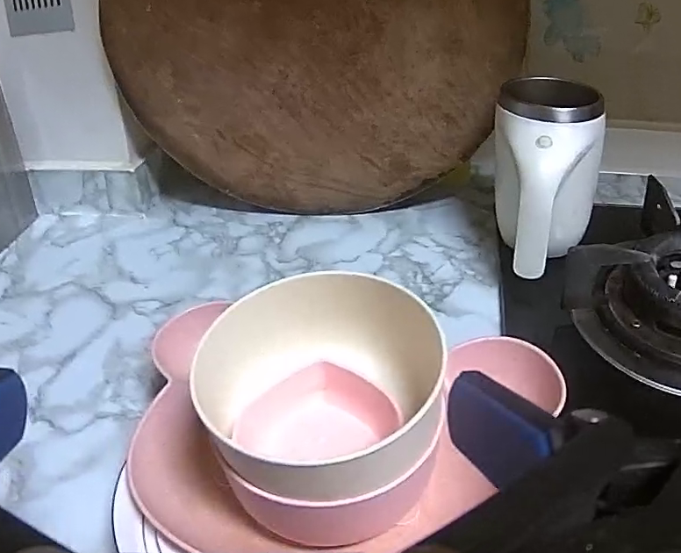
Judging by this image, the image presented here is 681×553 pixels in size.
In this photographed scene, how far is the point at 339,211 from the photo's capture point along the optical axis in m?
0.63

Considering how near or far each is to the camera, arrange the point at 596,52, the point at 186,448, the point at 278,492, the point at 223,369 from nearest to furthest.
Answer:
the point at 278,492
the point at 223,369
the point at 186,448
the point at 596,52

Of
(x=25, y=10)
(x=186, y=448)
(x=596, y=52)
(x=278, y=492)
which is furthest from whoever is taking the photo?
(x=596, y=52)

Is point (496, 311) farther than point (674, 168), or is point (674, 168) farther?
point (674, 168)

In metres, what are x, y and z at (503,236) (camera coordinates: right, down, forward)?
(0.144, -0.033, 0.564)

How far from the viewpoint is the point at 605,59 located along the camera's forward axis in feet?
2.08

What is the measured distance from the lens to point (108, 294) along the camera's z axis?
1.749 ft

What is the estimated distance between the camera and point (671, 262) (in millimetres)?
457

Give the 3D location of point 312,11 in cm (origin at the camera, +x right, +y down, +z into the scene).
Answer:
(-1.9, -22.2, 52.0)

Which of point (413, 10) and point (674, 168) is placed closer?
point (413, 10)

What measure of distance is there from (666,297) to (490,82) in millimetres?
244

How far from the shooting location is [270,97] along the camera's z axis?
1.862 ft

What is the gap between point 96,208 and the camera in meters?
0.65

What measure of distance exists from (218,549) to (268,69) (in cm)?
40.6

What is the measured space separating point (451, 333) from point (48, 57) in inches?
18.11

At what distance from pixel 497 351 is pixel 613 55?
42.9 centimetres

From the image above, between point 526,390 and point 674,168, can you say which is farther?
point 674,168

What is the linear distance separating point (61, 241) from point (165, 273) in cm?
13.8

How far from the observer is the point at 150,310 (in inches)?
20.30

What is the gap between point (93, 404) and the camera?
0.42m

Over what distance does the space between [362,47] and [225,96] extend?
5.19 inches

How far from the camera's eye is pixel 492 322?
489 mm

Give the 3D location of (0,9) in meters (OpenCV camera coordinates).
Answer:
(-0.335, -0.267, 0.551)
